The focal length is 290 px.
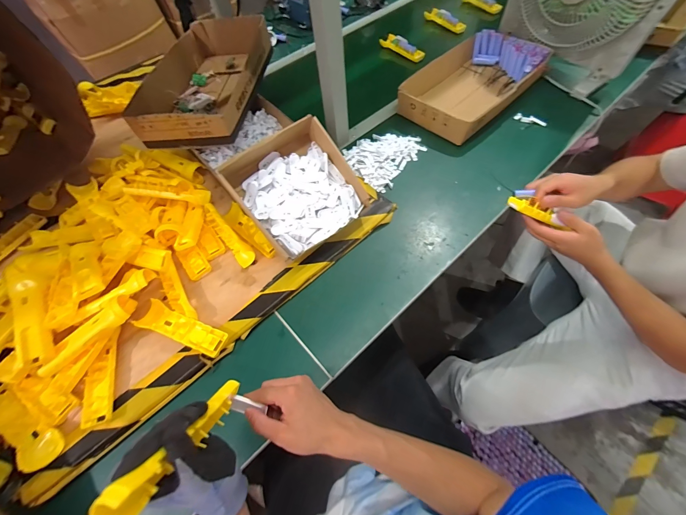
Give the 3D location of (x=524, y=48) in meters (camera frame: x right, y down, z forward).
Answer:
(0.500, -0.573, 0.805)

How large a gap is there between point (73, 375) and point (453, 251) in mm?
683

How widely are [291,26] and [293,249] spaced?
1.128 meters

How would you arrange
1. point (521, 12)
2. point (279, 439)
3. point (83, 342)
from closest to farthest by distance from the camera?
1. point (279, 439)
2. point (83, 342)
3. point (521, 12)

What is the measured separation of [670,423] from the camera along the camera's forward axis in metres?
1.037

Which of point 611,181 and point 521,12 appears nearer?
point 611,181

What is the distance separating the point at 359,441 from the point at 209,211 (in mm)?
503

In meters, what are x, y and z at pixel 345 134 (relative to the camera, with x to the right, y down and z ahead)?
(0.005, -0.307, 0.729)

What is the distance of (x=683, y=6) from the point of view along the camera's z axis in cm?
88.3

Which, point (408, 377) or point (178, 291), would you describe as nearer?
point (178, 291)

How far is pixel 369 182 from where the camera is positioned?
0.673 m

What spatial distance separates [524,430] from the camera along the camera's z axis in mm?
1016

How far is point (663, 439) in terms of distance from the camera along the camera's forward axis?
1.032 meters

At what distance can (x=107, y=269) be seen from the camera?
21.23 inches

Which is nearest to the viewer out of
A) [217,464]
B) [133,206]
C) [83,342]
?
[217,464]

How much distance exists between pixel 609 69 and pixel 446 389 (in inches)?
37.25

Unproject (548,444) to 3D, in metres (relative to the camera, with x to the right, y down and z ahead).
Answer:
(0.712, 0.646, 1.015)

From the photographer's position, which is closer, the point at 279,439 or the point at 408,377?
the point at 279,439

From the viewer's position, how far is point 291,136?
22.49 inches

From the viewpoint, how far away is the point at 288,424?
0.355 m

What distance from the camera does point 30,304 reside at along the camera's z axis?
47.5cm

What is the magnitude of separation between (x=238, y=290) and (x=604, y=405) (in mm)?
771

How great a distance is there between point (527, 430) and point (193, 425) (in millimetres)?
1151
